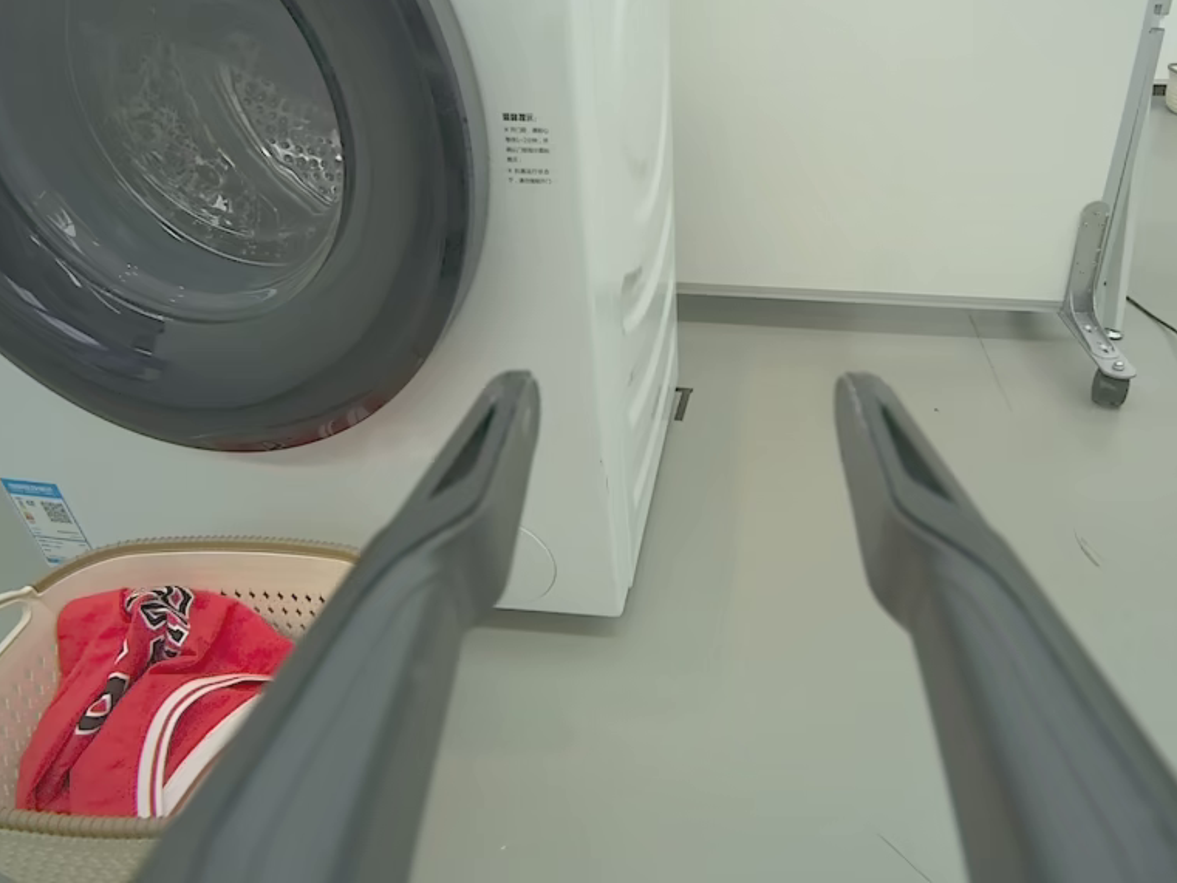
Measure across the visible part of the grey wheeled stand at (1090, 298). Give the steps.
Real size ~ 27.8 cm
Opposite edges: (1079, 222), (1107, 407)
Size in pixels = sqrt((1107 - 1079)**2 + (407 - 222)**2) = 187 px
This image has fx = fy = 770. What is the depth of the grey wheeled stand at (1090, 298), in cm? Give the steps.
Distance from the camera = focal length * real size / size in pixels = 770 * 27.8 / 187 = 114.5 cm
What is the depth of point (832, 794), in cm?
59.9
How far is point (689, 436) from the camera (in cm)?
104.2
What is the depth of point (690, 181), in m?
1.166
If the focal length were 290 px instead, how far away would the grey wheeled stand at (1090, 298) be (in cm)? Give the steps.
Distance from the camera = focal length * real size / size in pixels = 290 * 27.8 / 187 = 43.1 cm
